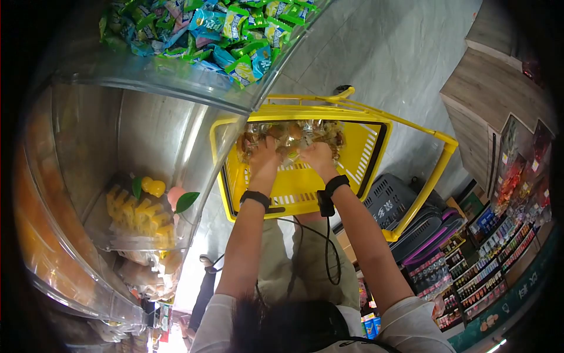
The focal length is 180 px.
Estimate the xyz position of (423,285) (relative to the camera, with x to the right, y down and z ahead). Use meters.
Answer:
(1.258, 0.973, 1.103)

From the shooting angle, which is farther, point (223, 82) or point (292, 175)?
point (292, 175)

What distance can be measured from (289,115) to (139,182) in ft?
1.140

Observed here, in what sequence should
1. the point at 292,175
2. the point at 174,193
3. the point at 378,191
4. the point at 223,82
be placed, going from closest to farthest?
the point at 223,82, the point at 174,193, the point at 292,175, the point at 378,191

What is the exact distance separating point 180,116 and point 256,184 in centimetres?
23.0

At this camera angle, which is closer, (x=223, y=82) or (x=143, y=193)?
(x=223, y=82)

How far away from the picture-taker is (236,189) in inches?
20.02

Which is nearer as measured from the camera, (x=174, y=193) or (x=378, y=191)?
(x=174, y=193)

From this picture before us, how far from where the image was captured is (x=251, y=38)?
139 mm

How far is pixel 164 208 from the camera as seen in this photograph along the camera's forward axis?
33.2 cm

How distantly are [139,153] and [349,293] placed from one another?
608 mm

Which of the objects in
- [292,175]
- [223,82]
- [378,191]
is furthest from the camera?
[378,191]

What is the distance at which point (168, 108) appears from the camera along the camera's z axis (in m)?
0.244

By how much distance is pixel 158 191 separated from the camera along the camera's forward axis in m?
0.320

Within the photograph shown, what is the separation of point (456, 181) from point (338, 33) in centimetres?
185.2

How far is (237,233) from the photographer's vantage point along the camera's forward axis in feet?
0.994

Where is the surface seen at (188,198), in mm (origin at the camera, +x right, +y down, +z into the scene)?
(-173, 31, 280)

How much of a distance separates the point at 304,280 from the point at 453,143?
19.52 inches

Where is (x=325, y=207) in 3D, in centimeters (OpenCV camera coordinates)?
(8.6, 6.1, 40.8)

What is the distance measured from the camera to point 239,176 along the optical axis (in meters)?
0.547

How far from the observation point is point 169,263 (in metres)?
0.363

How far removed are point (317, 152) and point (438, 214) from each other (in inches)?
38.71

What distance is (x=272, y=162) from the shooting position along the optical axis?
17.10 inches
